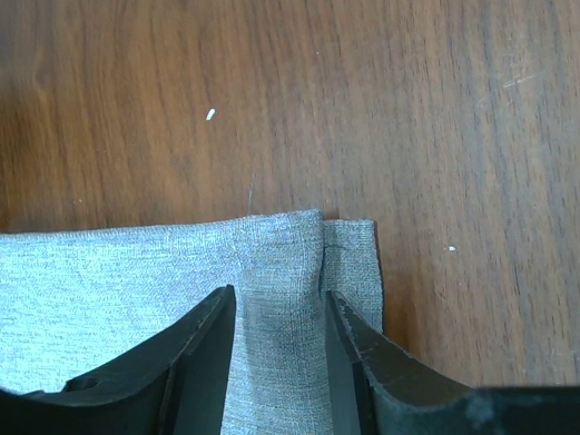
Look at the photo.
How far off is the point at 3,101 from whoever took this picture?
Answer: 227 millimetres.
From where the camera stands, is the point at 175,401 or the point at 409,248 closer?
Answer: The point at 175,401.
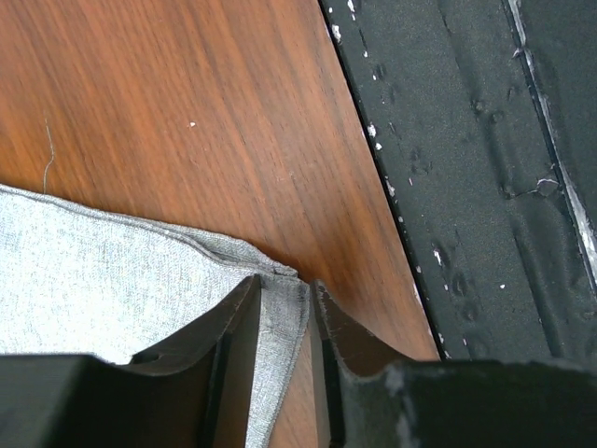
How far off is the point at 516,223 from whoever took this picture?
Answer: 139 millimetres.
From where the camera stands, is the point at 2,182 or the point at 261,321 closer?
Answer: The point at 261,321.
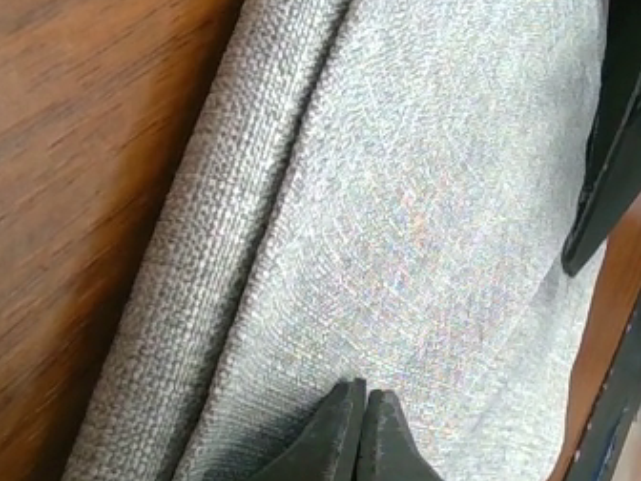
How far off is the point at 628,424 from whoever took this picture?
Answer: 526 millimetres.
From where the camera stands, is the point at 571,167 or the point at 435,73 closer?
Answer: The point at 435,73.
